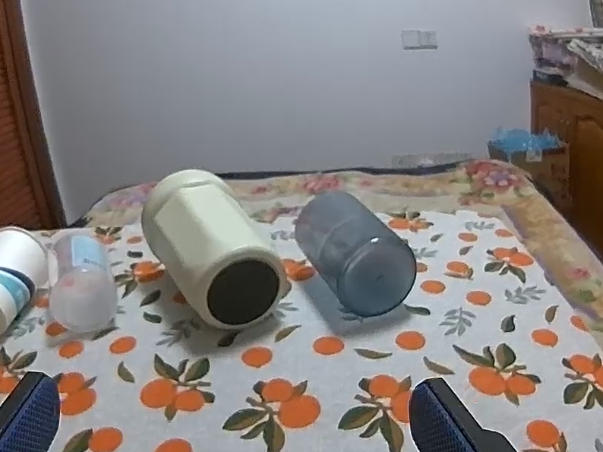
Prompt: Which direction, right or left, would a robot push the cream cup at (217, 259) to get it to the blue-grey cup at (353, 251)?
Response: Right.

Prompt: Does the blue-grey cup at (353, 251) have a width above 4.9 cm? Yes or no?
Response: Yes.

